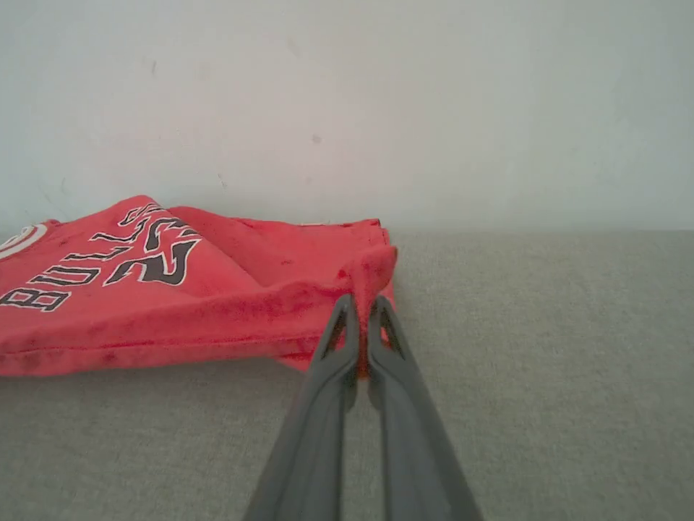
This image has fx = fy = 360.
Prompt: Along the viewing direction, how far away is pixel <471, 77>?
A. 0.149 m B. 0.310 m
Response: B

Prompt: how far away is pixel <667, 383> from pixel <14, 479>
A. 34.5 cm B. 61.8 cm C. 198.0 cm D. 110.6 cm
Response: A

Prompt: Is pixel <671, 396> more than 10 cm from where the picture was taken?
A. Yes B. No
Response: A

